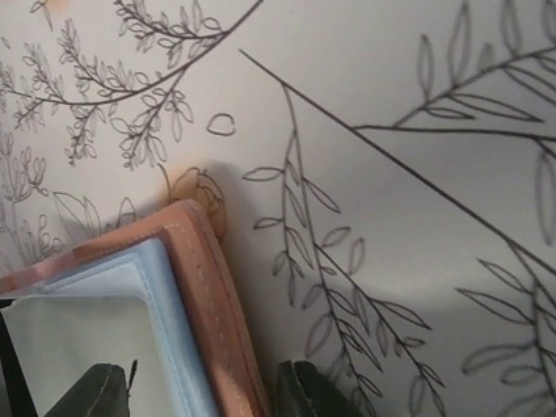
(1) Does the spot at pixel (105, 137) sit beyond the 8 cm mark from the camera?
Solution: yes
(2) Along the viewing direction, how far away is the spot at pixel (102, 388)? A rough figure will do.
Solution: 8 cm
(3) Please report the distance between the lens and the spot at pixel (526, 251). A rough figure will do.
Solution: 7 cm
